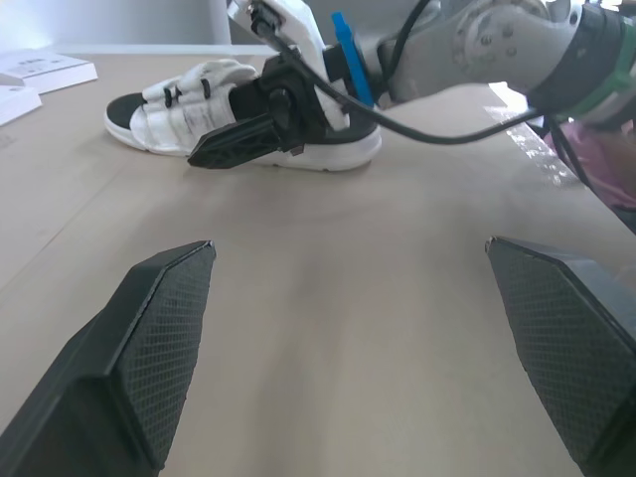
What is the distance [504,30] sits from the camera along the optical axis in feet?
0.70

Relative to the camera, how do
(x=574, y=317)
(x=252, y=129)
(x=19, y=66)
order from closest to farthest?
(x=574, y=317)
(x=252, y=129)
(x=19, y=66)

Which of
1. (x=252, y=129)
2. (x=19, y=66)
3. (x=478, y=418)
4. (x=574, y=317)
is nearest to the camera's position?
(x=574, y=317)

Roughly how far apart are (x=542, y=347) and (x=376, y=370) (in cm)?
10.6

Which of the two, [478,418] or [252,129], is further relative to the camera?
[252,129]

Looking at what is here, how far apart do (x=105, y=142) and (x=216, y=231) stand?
190 millimetres

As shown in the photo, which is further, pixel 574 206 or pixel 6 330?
pixel 574 206

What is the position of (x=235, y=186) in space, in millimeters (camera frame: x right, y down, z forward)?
(-64, -39, 298)

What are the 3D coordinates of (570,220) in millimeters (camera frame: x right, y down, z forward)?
(176, -12, 270)

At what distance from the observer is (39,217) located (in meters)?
0.27

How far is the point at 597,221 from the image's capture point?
10.66 inches

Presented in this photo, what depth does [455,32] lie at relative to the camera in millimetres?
223

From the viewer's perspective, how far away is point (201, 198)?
28.5cm

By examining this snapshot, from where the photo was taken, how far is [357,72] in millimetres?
241

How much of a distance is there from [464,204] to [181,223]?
0.20 meters

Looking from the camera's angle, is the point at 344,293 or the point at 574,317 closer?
the point at 574,317

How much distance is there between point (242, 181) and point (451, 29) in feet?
0.57

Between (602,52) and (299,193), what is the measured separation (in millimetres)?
204

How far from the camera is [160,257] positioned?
8.1cm

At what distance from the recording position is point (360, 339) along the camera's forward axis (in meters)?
0.19

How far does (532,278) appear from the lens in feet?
0.26

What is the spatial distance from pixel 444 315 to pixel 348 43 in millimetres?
169

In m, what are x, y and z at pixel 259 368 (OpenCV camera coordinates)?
(-0.026, 0.058, 0.173)
